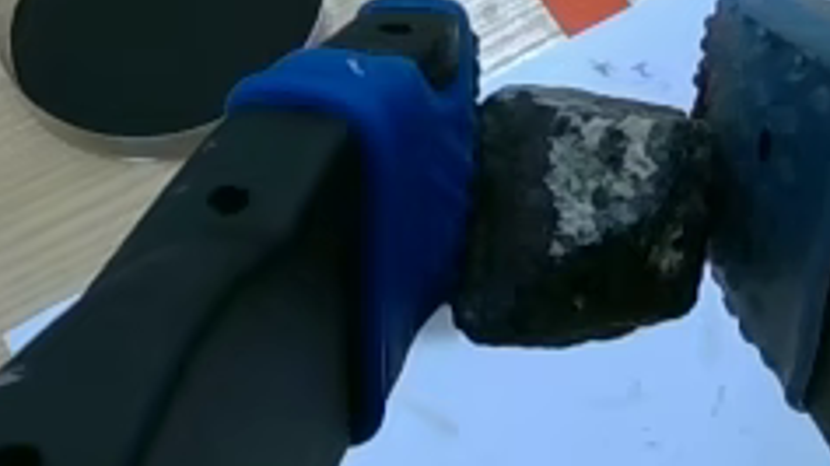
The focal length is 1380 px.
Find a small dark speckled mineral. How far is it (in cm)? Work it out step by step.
Location: (586, 240)
Opposite edges: (569, 345), (605, 99)
Size in pixels = sqrt((605 - 569)^2 + (345 - 99)^2) = 249 px
Real size ≈ 2.4 cm
Depth = focal length * real size / size in pixels = 1380 * 2.4 / 249 = 13.3 cm
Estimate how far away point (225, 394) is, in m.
0.090
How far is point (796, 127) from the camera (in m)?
0.120
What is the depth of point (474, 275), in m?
0.132
